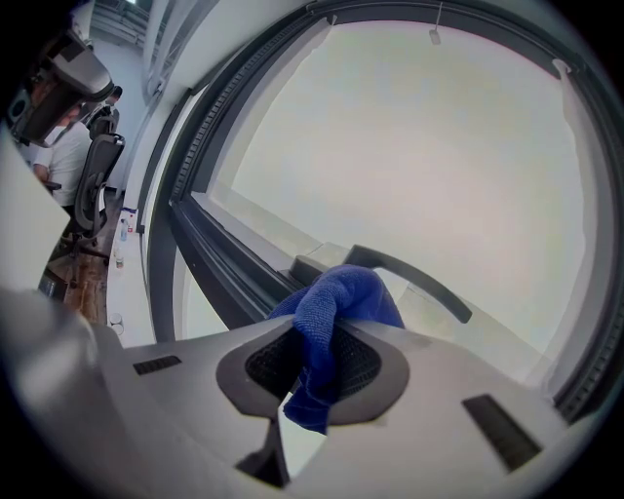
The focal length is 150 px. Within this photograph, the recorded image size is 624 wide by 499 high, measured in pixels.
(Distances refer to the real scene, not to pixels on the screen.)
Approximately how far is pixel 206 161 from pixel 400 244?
0.41m

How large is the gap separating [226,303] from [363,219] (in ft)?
0.61

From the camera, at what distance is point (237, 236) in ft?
0.63

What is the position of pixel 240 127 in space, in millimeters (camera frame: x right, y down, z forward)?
(-185, -295, 284)

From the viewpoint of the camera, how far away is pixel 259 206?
23.6 cm

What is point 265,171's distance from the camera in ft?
0.77

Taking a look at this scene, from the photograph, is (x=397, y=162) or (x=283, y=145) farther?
(x=283, y=145)

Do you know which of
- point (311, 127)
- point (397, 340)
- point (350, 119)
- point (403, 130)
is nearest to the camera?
point (397, 340)

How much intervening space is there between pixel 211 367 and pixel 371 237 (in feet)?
0.54

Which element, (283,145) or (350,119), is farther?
(283,145)

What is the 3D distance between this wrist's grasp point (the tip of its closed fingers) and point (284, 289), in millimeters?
38

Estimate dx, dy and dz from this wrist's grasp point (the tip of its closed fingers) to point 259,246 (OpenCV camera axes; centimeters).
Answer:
(-6.9, -5.2, 8.9)

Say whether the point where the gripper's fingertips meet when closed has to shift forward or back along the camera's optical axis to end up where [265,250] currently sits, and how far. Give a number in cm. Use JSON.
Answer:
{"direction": "forward", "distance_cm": 8.2}

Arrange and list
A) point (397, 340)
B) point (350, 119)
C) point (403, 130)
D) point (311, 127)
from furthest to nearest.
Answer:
point (311, 127) > point (350, 119) > point (403, 130) > point (397, 340)

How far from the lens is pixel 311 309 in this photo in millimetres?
89

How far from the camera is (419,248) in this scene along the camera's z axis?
0.441 ft

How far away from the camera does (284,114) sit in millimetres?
229

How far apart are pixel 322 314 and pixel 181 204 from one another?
0.38 m

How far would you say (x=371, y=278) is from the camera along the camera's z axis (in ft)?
0.35

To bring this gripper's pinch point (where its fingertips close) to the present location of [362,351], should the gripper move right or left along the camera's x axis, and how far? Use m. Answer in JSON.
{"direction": "right", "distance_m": 0.033}

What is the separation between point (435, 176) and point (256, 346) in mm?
215

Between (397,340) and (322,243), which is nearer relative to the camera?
(397,340)

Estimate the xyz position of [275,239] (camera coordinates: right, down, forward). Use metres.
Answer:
(-0.059, -0.010, 0.216)

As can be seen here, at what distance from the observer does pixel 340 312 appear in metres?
0.10

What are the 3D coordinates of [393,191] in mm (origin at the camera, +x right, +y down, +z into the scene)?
(88, -61, 148)

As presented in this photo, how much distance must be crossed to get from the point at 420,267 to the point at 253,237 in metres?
0.22

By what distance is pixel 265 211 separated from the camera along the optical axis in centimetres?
22.9
